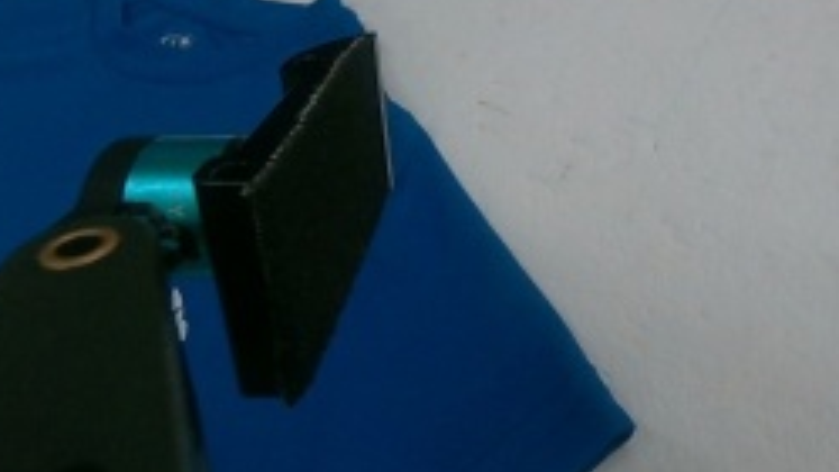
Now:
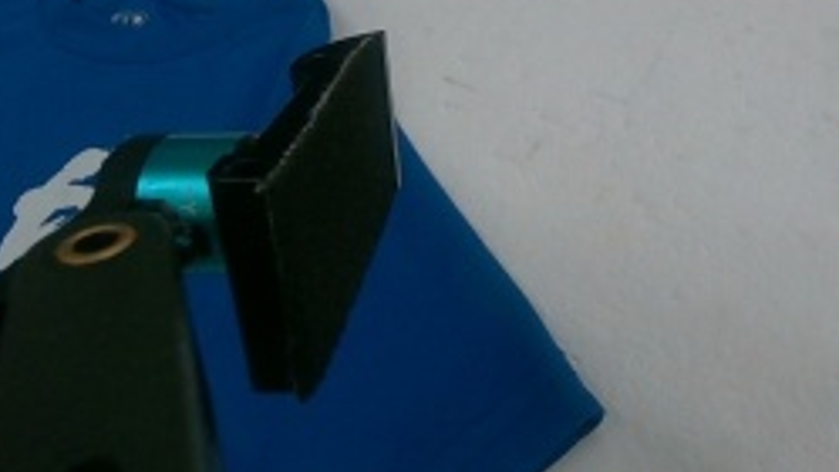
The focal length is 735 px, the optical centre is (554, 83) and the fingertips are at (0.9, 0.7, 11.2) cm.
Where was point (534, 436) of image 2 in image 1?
[563, 450]
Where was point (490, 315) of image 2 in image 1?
[523, 332]
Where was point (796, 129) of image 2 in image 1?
[821, 155]
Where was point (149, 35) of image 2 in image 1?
[196, 56]
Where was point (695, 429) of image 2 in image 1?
[723, 445]
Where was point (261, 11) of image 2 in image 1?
[301, 35]
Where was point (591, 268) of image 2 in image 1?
[621, 287]
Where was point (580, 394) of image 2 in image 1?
[611, 409]
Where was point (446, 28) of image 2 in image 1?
[480, 53]
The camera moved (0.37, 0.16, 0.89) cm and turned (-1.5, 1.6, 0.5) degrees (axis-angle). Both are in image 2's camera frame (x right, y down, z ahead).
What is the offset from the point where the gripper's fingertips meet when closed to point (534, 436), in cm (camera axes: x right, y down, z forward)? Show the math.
In image 1: (563, 450)
Lens distortion: small, but the shift is too small to rely on once the turn is undone
Estimated depth: about 17.0 cm
Right of the camera = (x - centre x) * depth / focal length = (534 - 554) * 17.0 / 735 = -0.5 cm
Down from the camera = (y - centre y) * depth / focal length = (436 - 83) * 17.0 / 735 = 8.2 cm
Offset = (right, down, depth) - fingertips = (-0.5, 8.2, 17.0) - (0.9, 0.7, 11.2) = (-1.4, 7.5, 5.8) cm
Between the fingers? no
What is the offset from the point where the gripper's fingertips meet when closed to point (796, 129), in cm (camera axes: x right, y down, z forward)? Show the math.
In image 1: (821, 155)
Lens distortion: small
With the camera's turn undone = (821, 155) rotated by (1.5, -1.6, -0.5) degrees = (798, 133)
Shift in y = 133 - 129 = 4 px, too small to triangulate
Estimated depth: about 22.1 cm
Right of the camera = (x - centre x) * depth / focal length = (796 - 554) * 22.1 / 735 = 7.3 cm
Down from the camera = (y - centre y) * depth / focal length = (129 - 83) * 22.1 / 735 = 1.4 cm
Offset = (right, down, depth) - fingertips = (7.3, 1.4, 22.1) - (0.9, 0.7, 11.2) = (6.4, 0.7, 10.9) cm
Between the fingers? no
